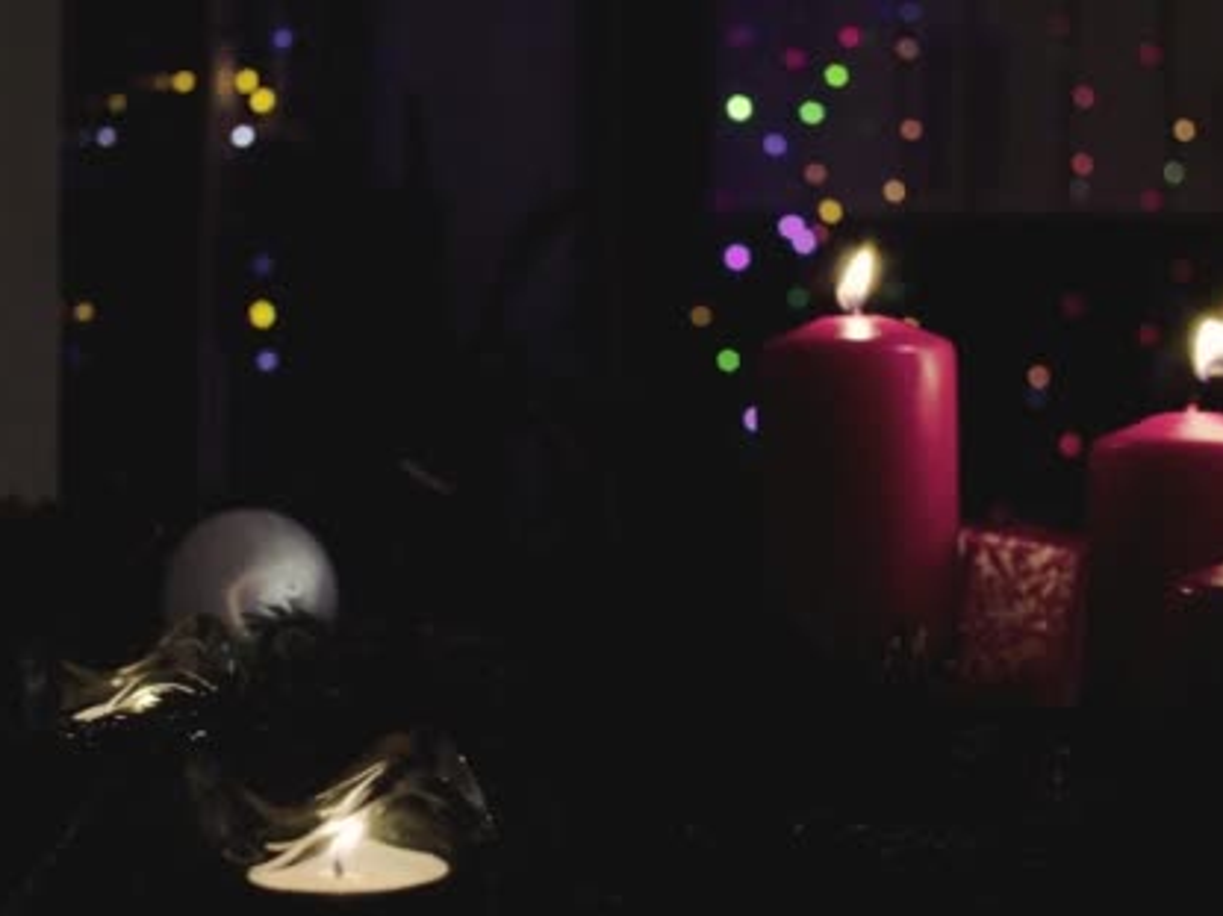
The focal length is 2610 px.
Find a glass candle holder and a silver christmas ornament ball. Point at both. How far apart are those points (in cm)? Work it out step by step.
Glass candle holder: pixel (349, 876), depth ≈ 55.2 cm
Silver christmas ornament ball: pixel (249, 569), depth ≈ 80.0 cm
Offset in the image plane ≈ 7.7 cm
Depth offset = 80.0 − 55.2 = 24.8 cm
Straight-line distance = √(offset in the image plane² + depth offset²) = √(7.7² + 24.8²) = 26.0 cm
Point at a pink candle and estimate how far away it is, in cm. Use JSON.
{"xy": [861, 475], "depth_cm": 69.1}
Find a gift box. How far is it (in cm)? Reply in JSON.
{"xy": [1021, 614], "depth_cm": 72.5}
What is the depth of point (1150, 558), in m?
0.670
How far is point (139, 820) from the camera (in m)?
0.585
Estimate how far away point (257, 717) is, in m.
0.624
